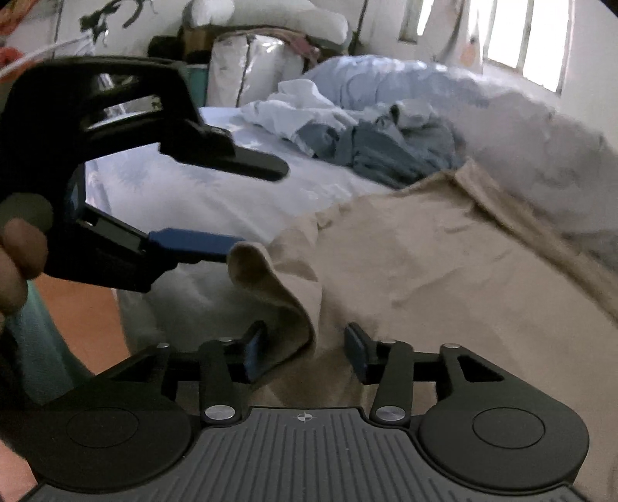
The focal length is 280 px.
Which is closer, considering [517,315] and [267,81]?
[517,315]

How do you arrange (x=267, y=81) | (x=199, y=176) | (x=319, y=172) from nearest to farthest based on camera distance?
(x=199, y=176), (x=319, y=172), (x=267, y=81)

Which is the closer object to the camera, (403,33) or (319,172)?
(319,172)

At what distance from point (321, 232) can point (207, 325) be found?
127 millimetres

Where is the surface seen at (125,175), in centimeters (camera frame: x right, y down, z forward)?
(-21.7, -10.1, 29.5)

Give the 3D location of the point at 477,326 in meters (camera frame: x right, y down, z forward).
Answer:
(0.132, 0.052, 0.186)

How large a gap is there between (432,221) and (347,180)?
118 millimetres

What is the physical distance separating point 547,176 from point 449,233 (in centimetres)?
49.4

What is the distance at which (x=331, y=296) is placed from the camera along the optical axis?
0.582 ft

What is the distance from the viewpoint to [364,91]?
758 millimetres

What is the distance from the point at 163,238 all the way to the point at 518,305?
0.983 ft

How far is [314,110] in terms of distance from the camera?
450 millimetres

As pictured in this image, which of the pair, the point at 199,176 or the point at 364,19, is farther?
the point at 364,19

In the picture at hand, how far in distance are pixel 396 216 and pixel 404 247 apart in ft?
0.19

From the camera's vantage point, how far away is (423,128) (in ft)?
1.90

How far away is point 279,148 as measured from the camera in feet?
1.48

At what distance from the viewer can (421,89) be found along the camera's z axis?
672mm

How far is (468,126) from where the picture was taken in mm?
600

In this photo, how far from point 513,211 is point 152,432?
1.769ft

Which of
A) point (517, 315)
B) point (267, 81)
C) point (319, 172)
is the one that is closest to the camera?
point (517, 315)

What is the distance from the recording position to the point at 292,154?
0.43 metres

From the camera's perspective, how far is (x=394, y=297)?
0.20 m

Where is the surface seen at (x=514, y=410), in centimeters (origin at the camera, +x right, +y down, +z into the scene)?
(4.9, 3.6, 4.7)
